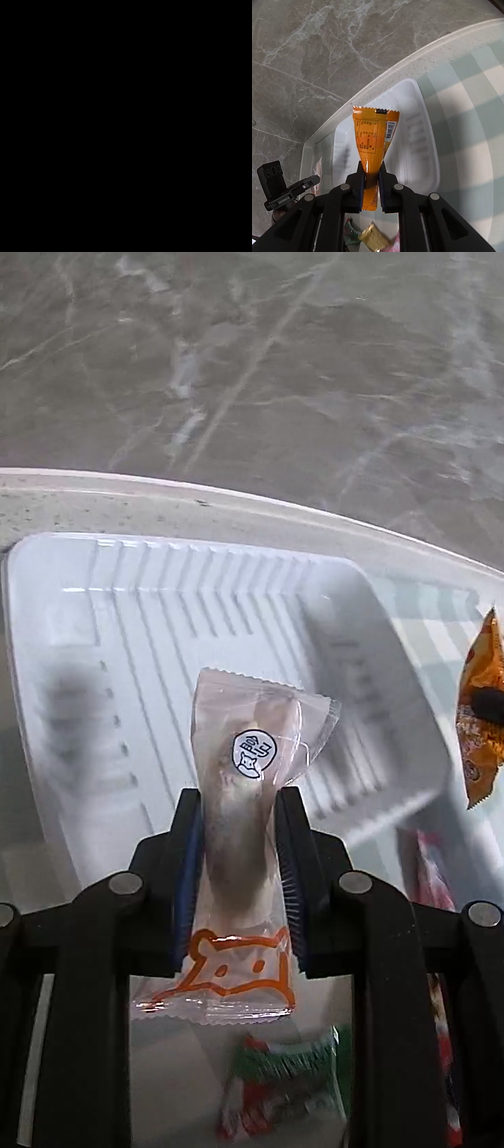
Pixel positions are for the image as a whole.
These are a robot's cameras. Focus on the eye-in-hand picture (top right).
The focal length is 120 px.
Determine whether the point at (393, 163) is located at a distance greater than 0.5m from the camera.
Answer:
No
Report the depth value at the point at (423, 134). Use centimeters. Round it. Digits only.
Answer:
19
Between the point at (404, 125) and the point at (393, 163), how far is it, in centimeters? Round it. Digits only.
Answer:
7
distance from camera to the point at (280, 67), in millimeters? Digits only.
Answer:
167
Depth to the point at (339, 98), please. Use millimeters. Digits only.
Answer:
289
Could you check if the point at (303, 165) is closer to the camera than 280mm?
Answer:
No
